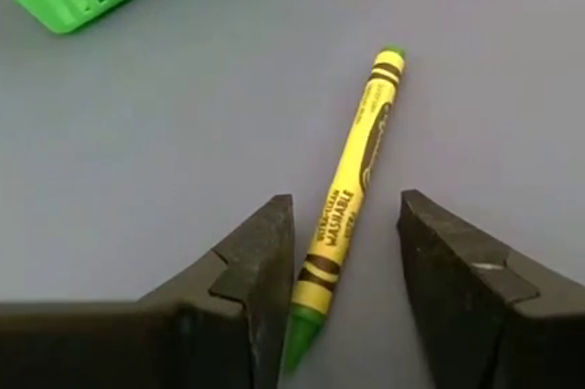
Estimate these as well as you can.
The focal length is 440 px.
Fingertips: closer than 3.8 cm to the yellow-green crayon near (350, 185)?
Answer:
yes
